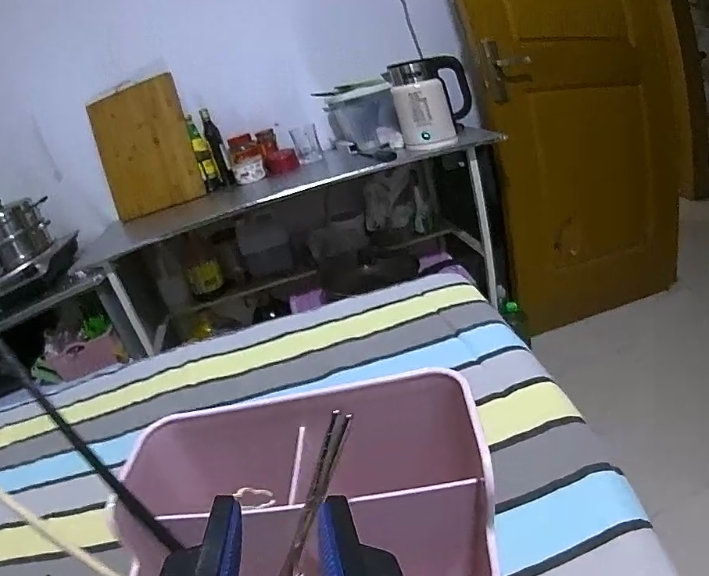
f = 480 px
* **distant one of the striped bench at (553,406), the point at (12,277):** The point at (12,277).
* **the pink utensil caddy at (444,414) depth:** 196 mm.
* **the point at (476,366) depth estimate:** 413 mm.
* **depth excess of the point at (109,347) over the point at (84,391):** 656 mm.
* **the point at (456,159) farther than the point at (548,418) by:** 1188 mm.
* **camera-to-point at (425,554) distance:** 173 mm.
